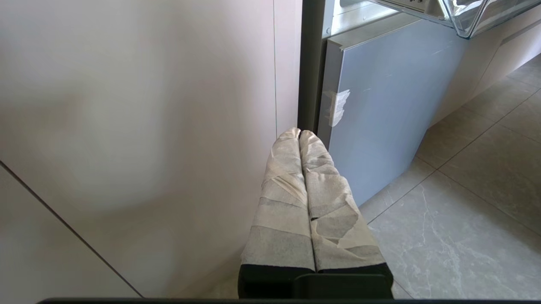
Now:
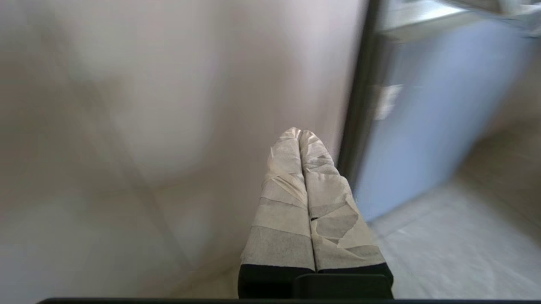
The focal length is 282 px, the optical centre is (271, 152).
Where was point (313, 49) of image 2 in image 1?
[255, 62]
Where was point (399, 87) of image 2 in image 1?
[346, 93]
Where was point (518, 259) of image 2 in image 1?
[476, 238]
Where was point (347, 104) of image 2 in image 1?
[300, 112]
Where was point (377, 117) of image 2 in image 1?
[330, 123]
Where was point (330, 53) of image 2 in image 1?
[274, 63]
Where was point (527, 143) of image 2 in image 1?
[471, 125]
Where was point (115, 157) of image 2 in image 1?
[37, 208]
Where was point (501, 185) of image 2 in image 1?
[454, 169]
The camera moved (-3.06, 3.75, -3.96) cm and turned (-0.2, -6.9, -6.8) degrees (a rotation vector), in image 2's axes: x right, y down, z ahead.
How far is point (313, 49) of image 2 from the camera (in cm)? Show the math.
Match in image 1: (255, 62)
Lens distortion: small
Without the rotation = (255, 62) rotated by (0.2, 6.9, 6.8) degrees = (300, 61)
Disparity in x = 300 - 313 = -13 px
Pixels from centre = 300 - 271 = 29 px
Depth = (focal length * move right - pixels from centre * move ahead) / disparity = (282 * (-3.06) - 29 * (-3.96)) / (-13) = (-862.92 - (-114.84)) / (-13) = -748.08 / (-13) = 57.5 cm
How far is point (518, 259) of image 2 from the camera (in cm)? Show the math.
Match in image 1: (476, 238)
Lens distortion: small
Without the rotation = (476, 238) rotated by (0.2, 6.9, 6.8) degrees = (519, 274)
Disparity in y = 274 - 259 = 15 px
Pixels from centre = 274 - 152 = 122 px
Depth = (focal length * move down - pixels from centre * move ahead) / disparity = (282 * 3.75 - 122 * (-3.96)) / 15 = (1057.5 - (-483.12)) / 15 = 1540.62 / 15 = 102.7 cm
